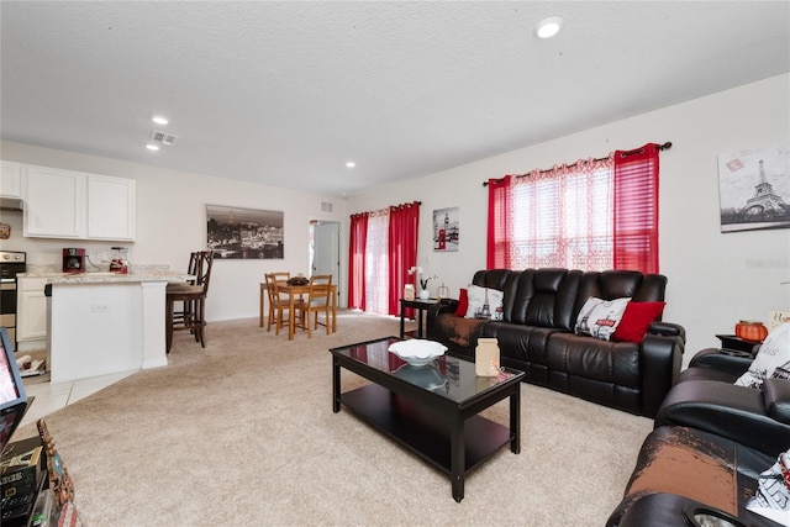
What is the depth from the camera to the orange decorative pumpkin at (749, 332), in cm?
202.0
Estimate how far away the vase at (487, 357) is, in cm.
176.5
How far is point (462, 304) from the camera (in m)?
3.588
